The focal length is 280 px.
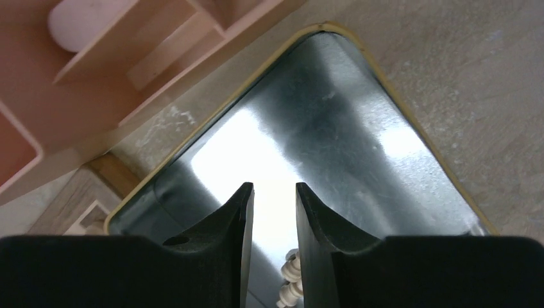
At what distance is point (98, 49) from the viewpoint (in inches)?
4.99

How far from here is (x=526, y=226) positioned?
0.177 metres

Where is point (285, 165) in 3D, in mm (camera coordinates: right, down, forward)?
(6, 5, 191)

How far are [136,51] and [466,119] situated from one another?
0.631 ft

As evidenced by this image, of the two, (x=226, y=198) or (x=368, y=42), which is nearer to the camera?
(x=368, y=42)

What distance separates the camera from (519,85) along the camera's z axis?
5.89 inches

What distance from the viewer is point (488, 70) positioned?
0.150 m

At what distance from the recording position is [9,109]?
110 mm

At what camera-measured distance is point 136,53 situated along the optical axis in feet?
0.516

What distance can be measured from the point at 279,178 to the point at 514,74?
0.484 ft

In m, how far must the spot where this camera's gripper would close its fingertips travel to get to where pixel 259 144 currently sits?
0.047

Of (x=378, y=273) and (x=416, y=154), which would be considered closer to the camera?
(x=378, y=273)

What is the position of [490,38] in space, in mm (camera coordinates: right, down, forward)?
(112, -63, 144)

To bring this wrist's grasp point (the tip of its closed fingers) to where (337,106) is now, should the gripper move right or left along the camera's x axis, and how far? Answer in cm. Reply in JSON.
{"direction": "right", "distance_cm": 3.8}

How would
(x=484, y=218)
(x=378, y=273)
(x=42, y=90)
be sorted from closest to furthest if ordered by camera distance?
(x=378, y=273) < (x=42, y=90) < (x=484, y=218)

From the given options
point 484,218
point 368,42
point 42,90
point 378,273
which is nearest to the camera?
point 378,273

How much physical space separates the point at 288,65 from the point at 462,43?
0.094 m

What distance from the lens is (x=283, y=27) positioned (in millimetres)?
160

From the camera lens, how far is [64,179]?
23.6cm

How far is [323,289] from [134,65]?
16.9 centimetres

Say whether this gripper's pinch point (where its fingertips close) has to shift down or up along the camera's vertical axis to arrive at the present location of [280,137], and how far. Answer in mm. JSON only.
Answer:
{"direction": "up", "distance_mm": 29}

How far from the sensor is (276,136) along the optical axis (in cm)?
18.4

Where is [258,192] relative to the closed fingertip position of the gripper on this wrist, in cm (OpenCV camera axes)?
(-1.2, 1.0, 5.3)

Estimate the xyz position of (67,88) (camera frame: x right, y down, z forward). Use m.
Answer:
(-0.103, -0.035, 0.135)

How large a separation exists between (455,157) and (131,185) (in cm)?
22.5

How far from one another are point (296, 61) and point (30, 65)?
129mm
